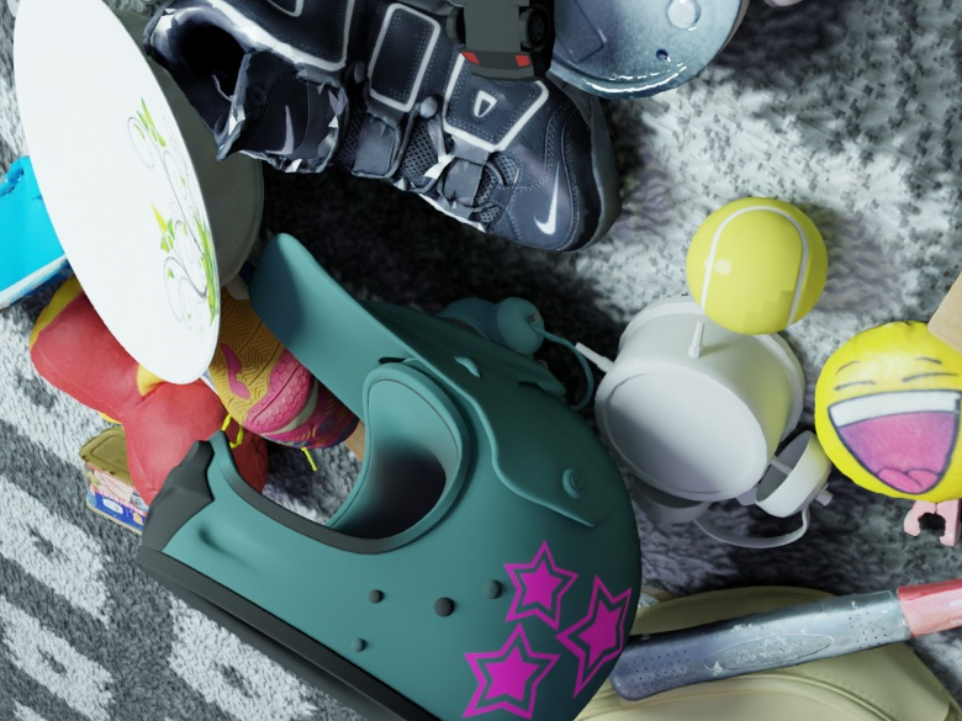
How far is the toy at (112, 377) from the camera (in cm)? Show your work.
Edges: (55, 293), (261, 490)
Actual size ~ 21.3 cm
Size in pixels = sqrt((261 - 55)**2 + (490 - 293)**2) = 285 px
Focal length ~ 1130 px
Distance = focal length * actual size / size in pixels = 1130 * 21.3 / 285 = 84.5 cm
